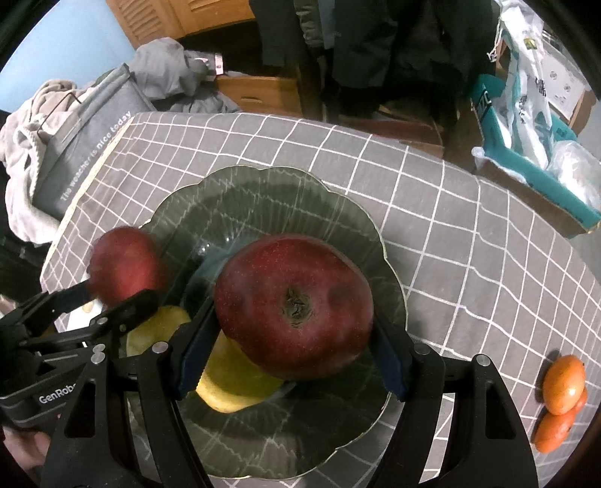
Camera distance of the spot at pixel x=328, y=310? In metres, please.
Depth: 0.080 m.
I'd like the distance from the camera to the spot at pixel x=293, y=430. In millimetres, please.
136 mm, roughly.
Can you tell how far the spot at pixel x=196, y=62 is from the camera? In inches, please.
Looks like 19.7 in.
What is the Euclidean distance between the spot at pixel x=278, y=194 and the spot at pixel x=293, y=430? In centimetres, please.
Roughly 20.7 cm in a straight line.
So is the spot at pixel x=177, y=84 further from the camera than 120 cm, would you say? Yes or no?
no
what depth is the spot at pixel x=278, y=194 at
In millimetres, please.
It's 214 mm away.
